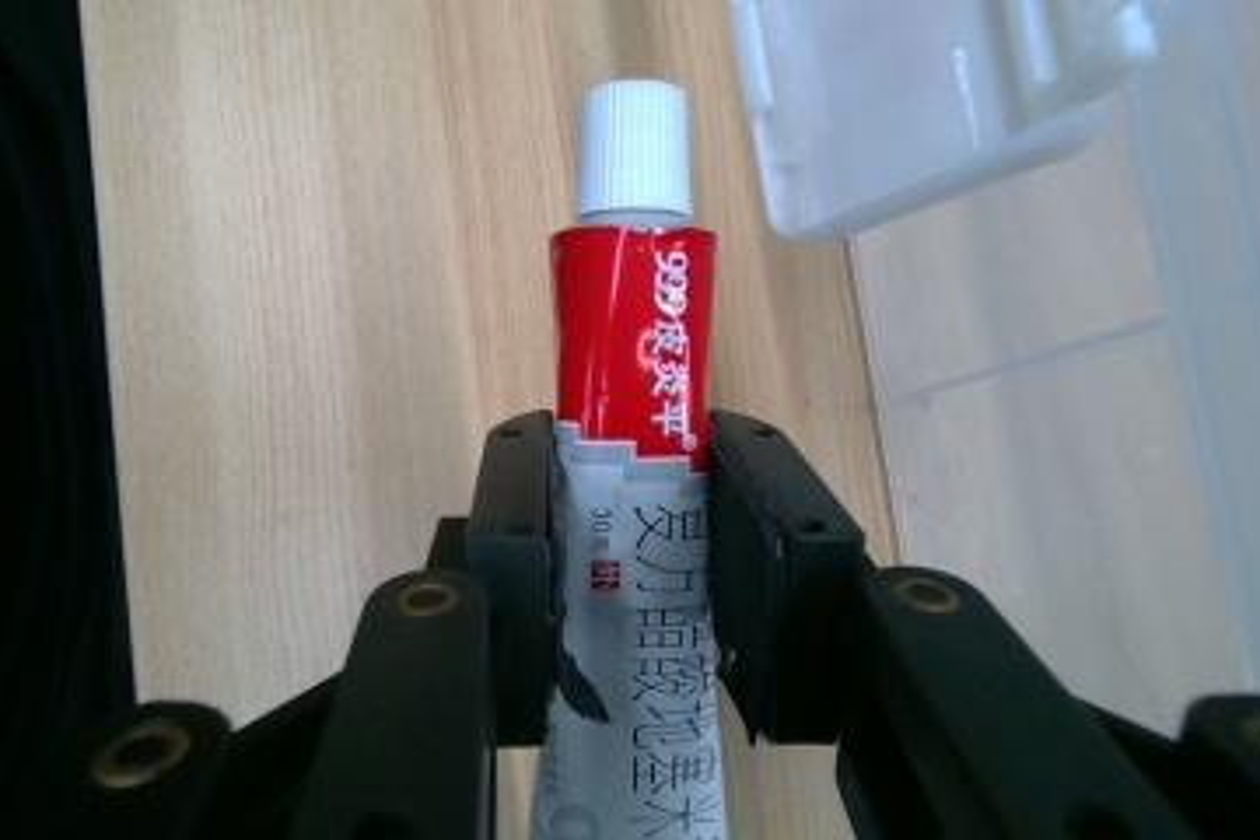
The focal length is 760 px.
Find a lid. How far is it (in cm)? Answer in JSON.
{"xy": [915, 96], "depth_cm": 11.7}
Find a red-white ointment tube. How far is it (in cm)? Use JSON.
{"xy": [631, 754], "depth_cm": 8.9}
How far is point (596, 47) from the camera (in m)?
0.189
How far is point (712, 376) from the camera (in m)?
0.182
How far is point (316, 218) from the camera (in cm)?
17.9
